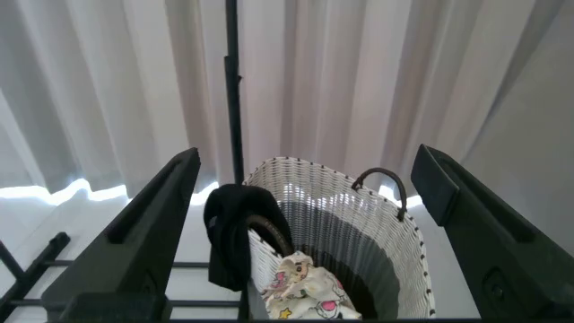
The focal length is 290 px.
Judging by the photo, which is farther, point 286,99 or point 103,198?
point 103,198

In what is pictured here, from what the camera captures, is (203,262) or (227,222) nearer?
(227,222)

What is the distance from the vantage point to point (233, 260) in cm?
57.0

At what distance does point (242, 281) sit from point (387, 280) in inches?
13.91

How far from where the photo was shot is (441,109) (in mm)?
1048

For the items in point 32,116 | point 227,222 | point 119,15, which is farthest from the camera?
point 32,116

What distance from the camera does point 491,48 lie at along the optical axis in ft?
3.130

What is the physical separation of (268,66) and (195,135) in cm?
39.0

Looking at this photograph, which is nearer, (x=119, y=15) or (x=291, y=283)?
(x=291, y=283)

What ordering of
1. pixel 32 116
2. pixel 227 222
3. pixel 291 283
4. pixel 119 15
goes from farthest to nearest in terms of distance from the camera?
1. pixel 32 116
2. pixel 119 15
3. pixel 227 222
4. pixel 291 283

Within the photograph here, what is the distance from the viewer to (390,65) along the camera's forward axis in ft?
2.978

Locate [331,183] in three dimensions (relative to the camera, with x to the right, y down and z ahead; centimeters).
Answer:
(12.9, 6.3, 78.1)

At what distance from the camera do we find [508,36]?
93.6 centimetres

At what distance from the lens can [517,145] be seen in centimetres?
102.3

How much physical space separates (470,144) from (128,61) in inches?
53.24

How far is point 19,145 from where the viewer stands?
1.077 m

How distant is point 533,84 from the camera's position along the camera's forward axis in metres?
0.985

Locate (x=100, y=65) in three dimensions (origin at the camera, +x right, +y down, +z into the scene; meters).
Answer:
(-0.596, -0.310, 0.937)

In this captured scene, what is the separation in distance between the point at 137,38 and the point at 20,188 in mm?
887

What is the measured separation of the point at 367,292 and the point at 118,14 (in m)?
1.079

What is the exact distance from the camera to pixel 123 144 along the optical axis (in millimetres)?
1088

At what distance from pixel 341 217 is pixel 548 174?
0.709 metres

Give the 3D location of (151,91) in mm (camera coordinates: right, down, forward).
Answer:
(-448, -234, 977)
